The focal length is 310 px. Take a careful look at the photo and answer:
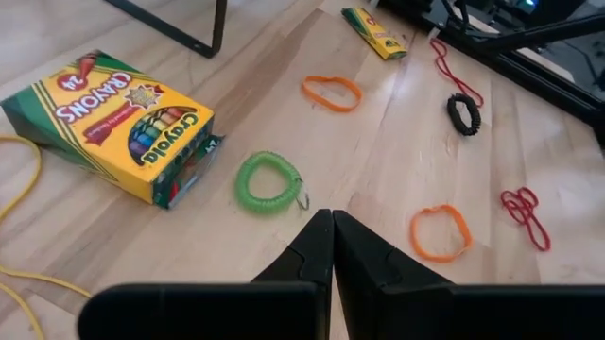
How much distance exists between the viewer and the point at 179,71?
0.27 metres

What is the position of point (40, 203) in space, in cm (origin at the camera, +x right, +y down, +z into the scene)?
(-15.3, 1.8, 17.4)

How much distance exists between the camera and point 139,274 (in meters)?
0.17

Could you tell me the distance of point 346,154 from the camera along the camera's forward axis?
0.909 ft

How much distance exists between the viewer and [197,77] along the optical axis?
0.887ft

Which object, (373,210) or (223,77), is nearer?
(373,210)

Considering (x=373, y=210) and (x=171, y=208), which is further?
(x=373, y=210)

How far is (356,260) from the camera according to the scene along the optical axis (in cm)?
7.0

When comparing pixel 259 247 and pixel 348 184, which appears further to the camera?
pixel 348 184

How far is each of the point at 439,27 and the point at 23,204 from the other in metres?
0.53

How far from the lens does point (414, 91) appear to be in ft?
1.24

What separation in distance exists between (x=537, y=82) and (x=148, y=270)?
0.59 m

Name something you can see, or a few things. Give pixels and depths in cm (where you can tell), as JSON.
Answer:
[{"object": "green coil ring", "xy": [269, 181]}, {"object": "wooden table", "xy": [397, 161], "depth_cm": 29.5}, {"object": "yellow crayon box", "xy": [113, 125], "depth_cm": 18.8}]

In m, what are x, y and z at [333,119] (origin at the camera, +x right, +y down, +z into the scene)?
(0.027, -0.052, 0.298)

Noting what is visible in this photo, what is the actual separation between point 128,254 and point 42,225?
49 millimetres

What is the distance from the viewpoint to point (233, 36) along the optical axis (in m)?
0.32

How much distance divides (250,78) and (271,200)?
0.13 metres

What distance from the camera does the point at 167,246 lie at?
0.604 ft
